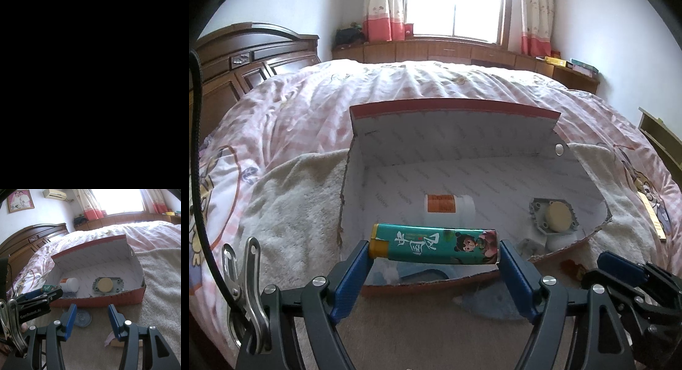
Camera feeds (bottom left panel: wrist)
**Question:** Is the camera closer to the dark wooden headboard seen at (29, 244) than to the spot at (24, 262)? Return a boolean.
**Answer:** False

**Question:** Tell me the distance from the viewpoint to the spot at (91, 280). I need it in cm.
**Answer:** 25.4 cm or so.

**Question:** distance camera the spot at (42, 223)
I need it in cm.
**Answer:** Looks like 108.8 cm.

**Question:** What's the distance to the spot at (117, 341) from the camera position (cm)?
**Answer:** Somewhere near 11.3 cm.

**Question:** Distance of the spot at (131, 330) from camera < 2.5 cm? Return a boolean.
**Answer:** False

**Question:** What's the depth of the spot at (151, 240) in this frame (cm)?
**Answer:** Estimated at 27.3 cm.

